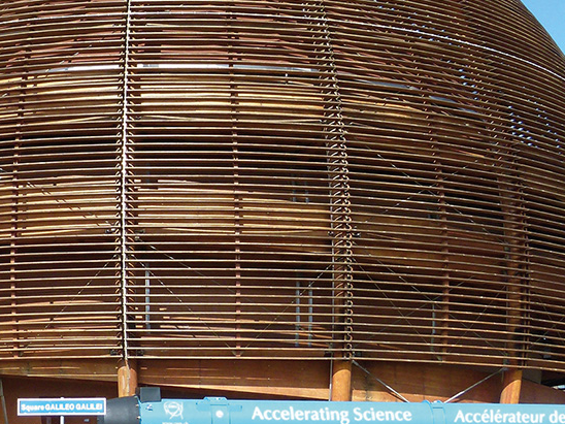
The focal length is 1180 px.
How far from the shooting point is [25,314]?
20.2m

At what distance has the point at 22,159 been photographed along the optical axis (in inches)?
831

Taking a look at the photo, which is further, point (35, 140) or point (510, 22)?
point (510, 22)

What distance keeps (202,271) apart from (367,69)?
5037 millimetres

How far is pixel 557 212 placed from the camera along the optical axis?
2385 cm

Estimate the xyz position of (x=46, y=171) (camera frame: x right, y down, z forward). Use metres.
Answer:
(-4.20, -0.71, 20.76)

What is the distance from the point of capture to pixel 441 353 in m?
21.4

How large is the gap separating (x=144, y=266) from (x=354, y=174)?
13.4 ft

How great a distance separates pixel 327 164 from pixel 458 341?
4.46m

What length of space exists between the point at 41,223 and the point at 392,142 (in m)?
6.56

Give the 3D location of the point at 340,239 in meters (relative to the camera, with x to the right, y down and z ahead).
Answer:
(1.02, 0.49, 20.92)

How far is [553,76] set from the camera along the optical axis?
86.2 ft

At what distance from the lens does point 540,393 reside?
24.9 meters

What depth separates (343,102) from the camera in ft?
71.2

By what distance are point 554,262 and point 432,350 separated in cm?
334

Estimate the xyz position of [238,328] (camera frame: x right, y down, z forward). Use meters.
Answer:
(-0.76, 2.02, 20.49)

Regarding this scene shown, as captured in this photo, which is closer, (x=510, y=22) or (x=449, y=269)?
(x=449, y=269)

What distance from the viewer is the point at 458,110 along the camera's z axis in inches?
905

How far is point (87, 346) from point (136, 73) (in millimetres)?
5011

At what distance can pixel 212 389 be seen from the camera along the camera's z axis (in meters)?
21.0

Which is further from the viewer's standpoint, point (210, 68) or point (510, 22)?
point (510, 22)
